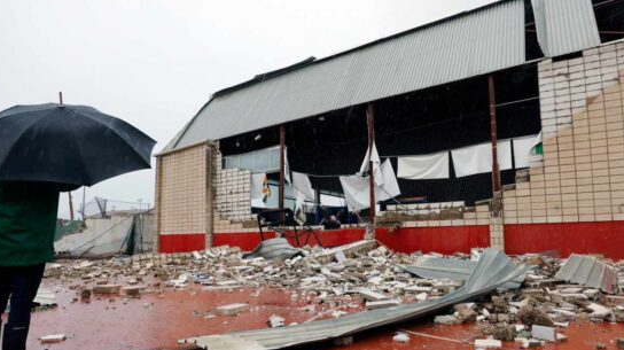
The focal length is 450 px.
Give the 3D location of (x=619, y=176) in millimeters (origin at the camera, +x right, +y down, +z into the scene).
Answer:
(5207, 16, 7799)

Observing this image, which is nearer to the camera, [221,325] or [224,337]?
[224,337]

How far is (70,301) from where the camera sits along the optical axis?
5920mm

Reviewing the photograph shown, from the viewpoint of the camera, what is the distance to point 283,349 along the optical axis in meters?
3.08

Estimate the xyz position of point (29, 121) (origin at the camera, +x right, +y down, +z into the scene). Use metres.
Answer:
(-1.70, -0.32, 2.62)

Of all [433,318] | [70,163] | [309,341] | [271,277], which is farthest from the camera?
[271,277]

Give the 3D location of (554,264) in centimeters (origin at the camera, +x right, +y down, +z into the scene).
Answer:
(355, 131, 674)

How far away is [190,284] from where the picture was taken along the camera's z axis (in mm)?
7534

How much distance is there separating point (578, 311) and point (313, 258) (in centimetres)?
456

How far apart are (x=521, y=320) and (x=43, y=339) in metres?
3.90

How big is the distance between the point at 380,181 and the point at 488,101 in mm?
4034

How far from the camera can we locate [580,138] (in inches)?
323

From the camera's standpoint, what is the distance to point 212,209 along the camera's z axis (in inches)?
556

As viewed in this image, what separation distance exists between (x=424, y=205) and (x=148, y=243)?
13036mm

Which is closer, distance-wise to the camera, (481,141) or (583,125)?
(583,125)

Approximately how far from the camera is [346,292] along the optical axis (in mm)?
5668

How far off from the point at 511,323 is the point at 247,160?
36.9 ft

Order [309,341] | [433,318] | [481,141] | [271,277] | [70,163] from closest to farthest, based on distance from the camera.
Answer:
[70,163] → [309,341] → [433,318] → [271,277] → [481,141]

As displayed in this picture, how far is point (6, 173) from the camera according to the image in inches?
94.5

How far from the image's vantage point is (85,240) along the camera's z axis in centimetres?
1944

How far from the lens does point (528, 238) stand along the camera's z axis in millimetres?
8568

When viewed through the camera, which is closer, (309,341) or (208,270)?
(309,341)

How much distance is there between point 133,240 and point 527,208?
51.0ft
